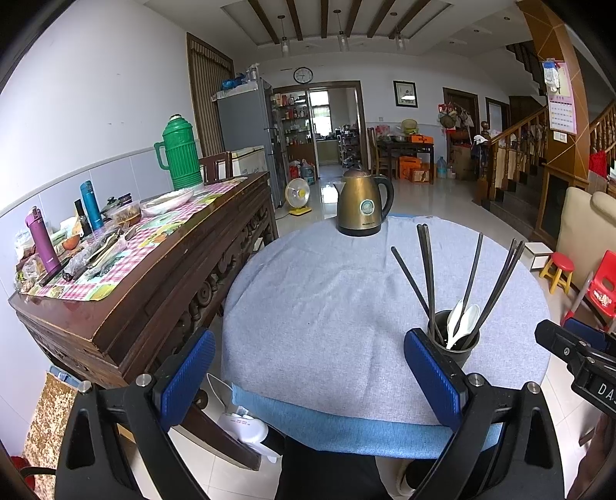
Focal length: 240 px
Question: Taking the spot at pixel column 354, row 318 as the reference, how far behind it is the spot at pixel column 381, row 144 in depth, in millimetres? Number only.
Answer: 3312

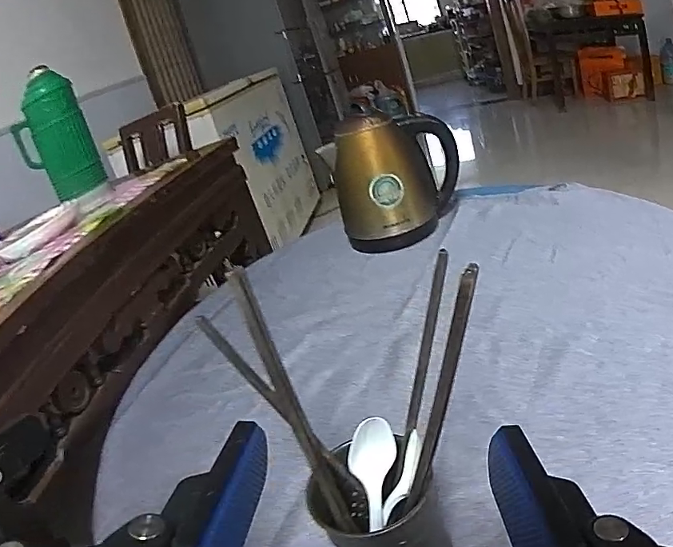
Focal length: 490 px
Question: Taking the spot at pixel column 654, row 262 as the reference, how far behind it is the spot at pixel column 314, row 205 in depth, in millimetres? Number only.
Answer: 2403

